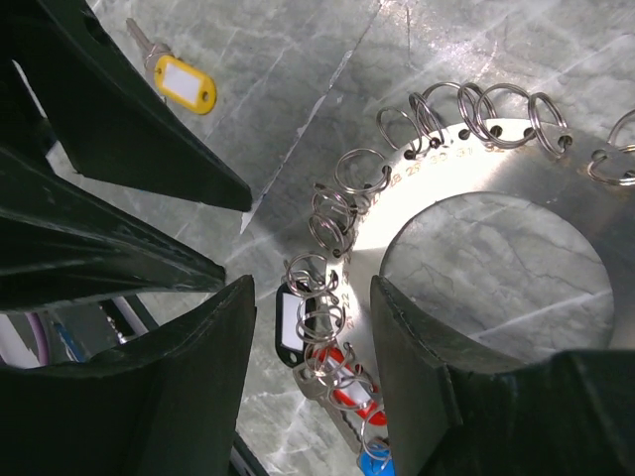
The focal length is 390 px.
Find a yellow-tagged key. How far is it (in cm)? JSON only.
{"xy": [186, 84], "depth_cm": 22.0}
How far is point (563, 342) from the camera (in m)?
0.144
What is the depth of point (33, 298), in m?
0.132
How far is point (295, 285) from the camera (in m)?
0.202
